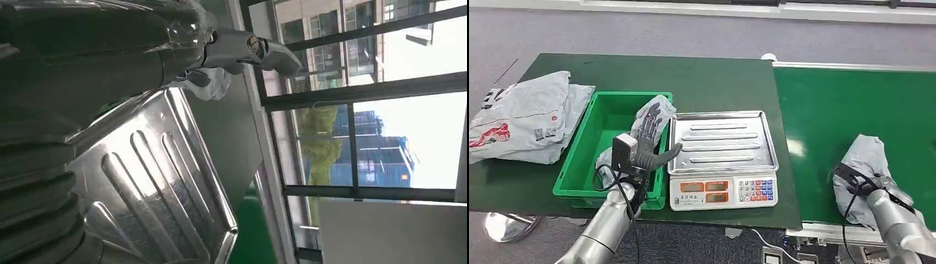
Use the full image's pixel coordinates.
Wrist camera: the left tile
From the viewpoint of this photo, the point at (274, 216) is 2.29 metres away.
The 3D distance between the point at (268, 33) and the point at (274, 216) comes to 1.71 metres.
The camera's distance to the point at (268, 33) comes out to 2.07 metres.
